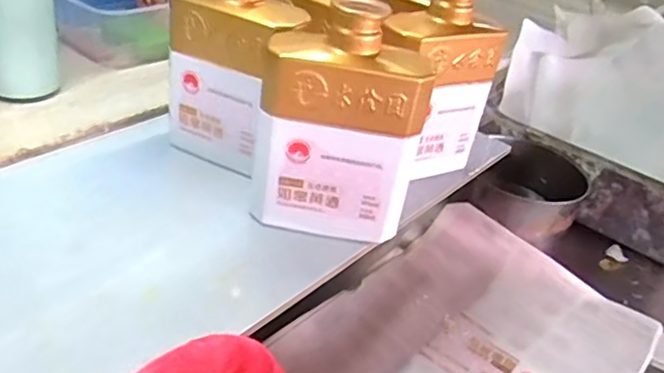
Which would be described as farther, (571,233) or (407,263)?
(571,233)

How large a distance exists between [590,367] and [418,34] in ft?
1.074

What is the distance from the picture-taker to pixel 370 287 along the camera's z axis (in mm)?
589

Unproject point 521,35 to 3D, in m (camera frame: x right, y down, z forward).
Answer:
(0.263, -0.211, 0.852)

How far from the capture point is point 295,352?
1.643 ft

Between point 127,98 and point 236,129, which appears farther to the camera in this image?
point 127,98

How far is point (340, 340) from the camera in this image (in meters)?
0.519

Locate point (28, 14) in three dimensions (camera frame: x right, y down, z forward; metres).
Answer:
(-0.257, -0.146, 0.500)

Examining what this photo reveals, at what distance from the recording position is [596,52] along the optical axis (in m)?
0.881

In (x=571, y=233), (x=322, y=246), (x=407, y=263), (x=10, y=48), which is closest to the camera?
(x=322, y=246)

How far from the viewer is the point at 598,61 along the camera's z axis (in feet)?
2.879

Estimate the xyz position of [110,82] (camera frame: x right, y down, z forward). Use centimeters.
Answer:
(-21.8, -10.3, 58.4)

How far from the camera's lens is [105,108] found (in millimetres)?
541

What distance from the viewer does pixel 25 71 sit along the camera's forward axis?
52.2 centimetres

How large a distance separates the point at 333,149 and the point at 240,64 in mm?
104

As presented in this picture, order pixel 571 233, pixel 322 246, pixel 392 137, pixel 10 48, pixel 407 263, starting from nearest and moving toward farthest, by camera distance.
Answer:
pixel 392 137, pixel 322 246, pixel 10 48, pixel 407 263, pixel 571 233

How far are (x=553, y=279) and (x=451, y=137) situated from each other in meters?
0.205

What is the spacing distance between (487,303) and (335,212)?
23.9cm

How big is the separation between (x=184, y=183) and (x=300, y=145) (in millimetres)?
115

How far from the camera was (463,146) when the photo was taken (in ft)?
1.777

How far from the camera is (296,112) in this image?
0.399 metres

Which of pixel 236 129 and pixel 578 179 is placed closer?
pixel 236 129

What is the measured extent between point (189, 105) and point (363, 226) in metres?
0.177
